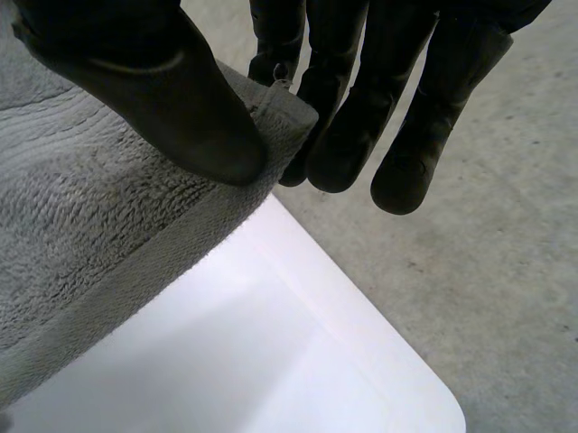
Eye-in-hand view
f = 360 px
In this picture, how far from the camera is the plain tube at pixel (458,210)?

I don't see any plain tube in this image.

The spot at (398,299) — depth?

About 0.64 metres.

Checking: how far is the grey speckled floor at pixel (488,271) from my camera right now?

The depth is 0.56 metres.

